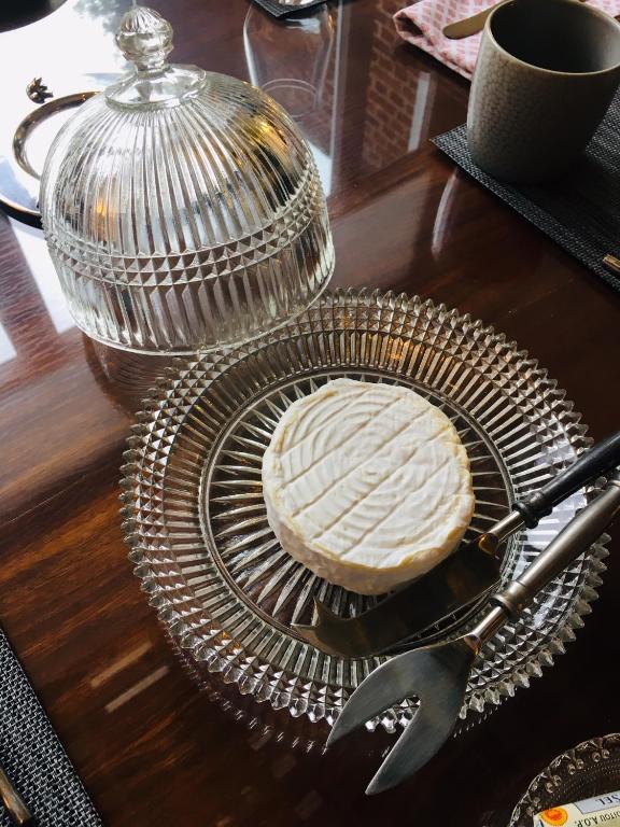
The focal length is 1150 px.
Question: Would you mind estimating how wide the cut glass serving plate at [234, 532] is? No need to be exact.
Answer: 24 centimetres

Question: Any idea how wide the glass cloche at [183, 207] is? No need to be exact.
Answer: 15 centimetres

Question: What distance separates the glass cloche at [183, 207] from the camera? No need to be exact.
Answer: 61 centimetres

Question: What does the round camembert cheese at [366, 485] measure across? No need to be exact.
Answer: 11 centimetres

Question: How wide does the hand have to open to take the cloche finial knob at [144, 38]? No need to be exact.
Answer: 3 centimetres

